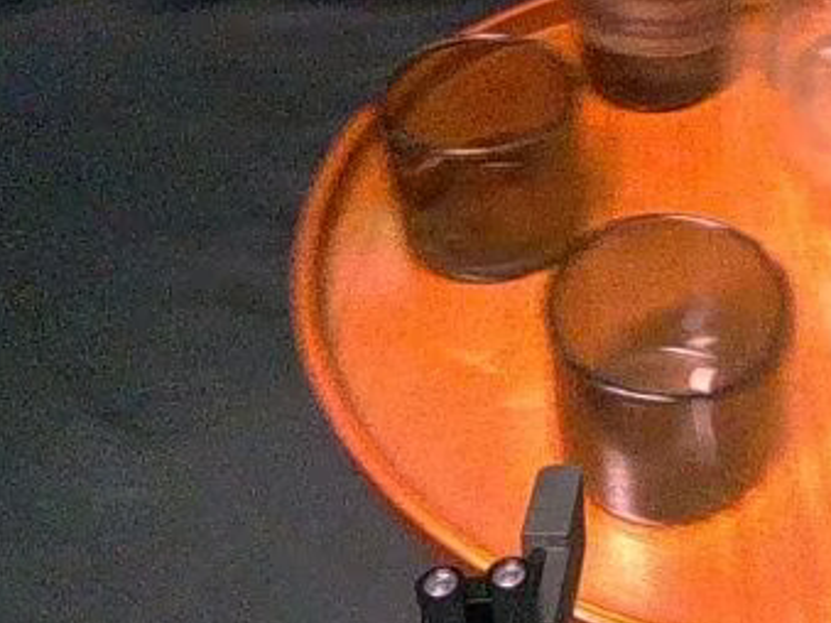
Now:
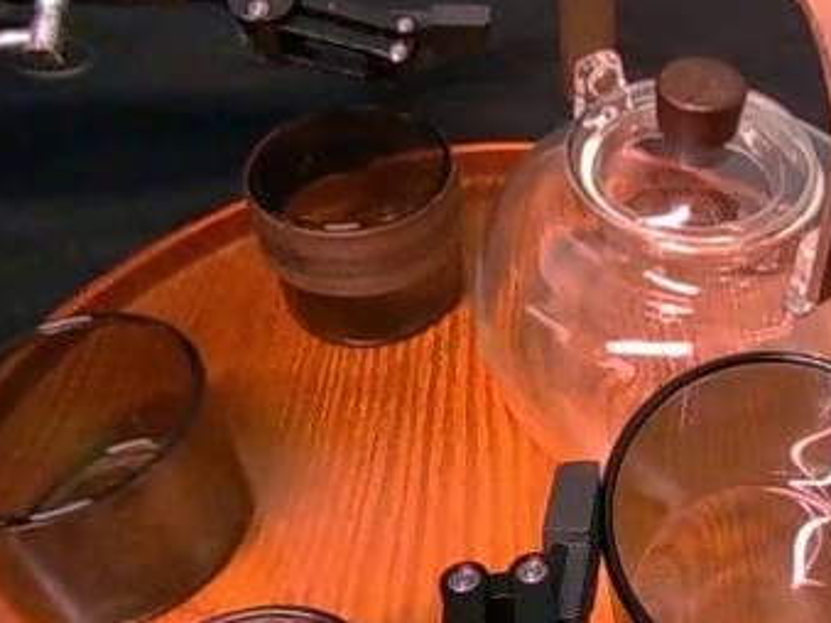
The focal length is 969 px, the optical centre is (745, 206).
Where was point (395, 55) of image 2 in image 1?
out of view
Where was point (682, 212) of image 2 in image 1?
out of view
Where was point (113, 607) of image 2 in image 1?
[501, 253]
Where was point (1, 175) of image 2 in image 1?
out of view
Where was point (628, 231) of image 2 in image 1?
out of view
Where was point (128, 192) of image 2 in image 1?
out of view
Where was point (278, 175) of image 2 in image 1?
out of view
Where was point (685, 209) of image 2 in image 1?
out of view
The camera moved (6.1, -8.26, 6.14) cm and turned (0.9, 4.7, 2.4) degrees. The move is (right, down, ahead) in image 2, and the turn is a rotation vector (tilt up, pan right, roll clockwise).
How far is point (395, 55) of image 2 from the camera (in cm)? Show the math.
Same point in image 1: out of view, so can't triangulate
Estimated depth ≈ 30.1 cm
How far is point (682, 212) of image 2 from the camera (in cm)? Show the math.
Same point in image 1: out of view, so can't triangulate
Estimated depth ≈ 27.9 cm
